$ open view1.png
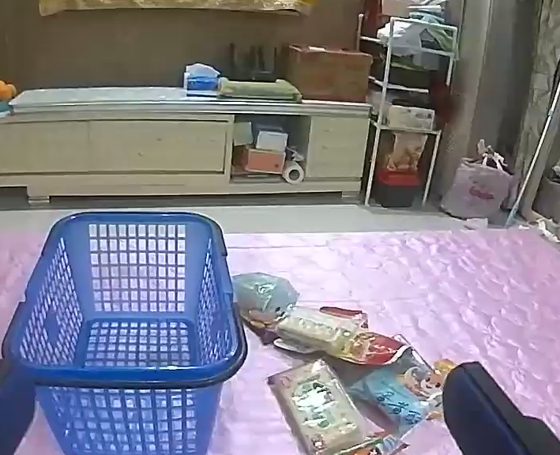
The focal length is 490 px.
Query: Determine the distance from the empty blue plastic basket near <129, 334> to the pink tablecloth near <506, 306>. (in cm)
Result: Close to 52 cm.
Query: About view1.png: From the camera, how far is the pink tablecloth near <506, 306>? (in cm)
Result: The camera is 65 cm from the pink tablecloth near <506, 306>.
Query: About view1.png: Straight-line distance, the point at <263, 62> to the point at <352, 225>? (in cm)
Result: Roughly 81 cm in a straight line.
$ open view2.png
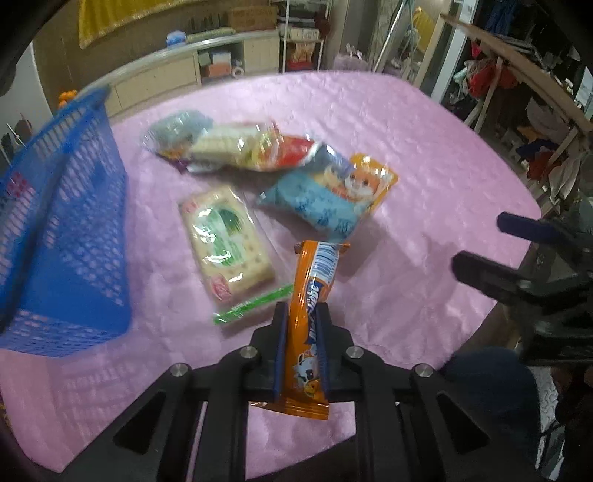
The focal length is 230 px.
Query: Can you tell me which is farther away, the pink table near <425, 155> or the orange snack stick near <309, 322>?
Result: The more distant is the pink table.
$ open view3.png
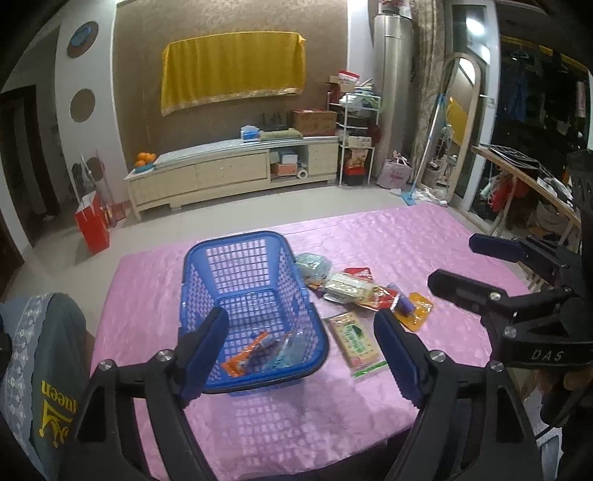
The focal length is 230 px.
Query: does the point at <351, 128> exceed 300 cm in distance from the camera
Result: no
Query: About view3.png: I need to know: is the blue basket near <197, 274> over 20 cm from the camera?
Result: yes
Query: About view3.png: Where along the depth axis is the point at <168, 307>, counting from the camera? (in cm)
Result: Somewhere near 41 cm.
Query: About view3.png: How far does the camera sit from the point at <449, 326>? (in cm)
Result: 38 cm from the camera.
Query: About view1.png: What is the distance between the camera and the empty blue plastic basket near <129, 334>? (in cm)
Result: Around 52 cm.
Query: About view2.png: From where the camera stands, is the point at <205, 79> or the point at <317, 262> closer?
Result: The point at <317, 262> is closer.
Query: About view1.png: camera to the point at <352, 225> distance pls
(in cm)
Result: Roughly 187 cm from the viewpoint.
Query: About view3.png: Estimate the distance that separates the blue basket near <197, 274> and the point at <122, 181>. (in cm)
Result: That's roughly 190 cm.
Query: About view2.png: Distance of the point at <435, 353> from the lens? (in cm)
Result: Roughly 15 cm.
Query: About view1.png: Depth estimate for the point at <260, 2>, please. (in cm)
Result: 188 cm.
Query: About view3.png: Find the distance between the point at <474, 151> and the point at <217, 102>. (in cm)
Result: My estimate is 175 cm.
